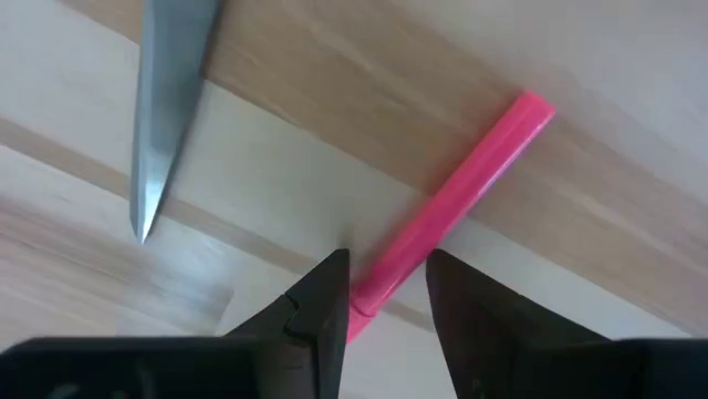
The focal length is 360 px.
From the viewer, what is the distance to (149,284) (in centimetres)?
12.1

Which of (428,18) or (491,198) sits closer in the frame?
(428,18)

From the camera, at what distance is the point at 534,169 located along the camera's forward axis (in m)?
0.10

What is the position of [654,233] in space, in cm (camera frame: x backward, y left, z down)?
(-10.6, -8.9, 0.9)

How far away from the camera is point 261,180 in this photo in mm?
101

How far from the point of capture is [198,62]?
8.6 cm

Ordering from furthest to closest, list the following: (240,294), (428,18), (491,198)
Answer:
(240,294) > (491,198) > (428,18)

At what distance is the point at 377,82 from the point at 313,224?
0.04 meters

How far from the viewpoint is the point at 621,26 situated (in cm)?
8.1

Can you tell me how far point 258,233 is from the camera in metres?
0.11

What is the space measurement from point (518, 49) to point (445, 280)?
0.188 feet

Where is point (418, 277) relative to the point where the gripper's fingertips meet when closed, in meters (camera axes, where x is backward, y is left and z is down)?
(-0.007, -0.010, 0.006)

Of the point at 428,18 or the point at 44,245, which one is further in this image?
the point at 44,245

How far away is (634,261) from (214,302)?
137mm

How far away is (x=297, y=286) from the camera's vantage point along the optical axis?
0.261 ft

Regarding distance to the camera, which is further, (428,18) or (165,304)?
(165,304)

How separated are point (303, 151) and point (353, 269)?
42mm

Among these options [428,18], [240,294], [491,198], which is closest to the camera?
[428,18]

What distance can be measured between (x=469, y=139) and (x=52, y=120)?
0.11 meters

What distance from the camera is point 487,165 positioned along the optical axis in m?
0.09

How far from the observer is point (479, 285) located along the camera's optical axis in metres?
0.08

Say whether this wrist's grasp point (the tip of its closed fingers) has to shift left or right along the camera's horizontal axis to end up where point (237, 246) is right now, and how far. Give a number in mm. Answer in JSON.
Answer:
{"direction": "left", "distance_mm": 47}

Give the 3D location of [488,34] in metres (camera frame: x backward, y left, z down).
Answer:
(-0.082, -0.031, -0.038)

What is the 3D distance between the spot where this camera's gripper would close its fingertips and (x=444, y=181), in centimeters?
3.0

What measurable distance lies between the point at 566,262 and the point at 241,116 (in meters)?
0.10

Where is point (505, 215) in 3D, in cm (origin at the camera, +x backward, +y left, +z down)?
(-10.4, -4.3, 0.4)

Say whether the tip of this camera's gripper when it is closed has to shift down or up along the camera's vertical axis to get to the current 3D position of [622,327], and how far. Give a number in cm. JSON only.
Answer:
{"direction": "down", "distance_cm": 2.5}
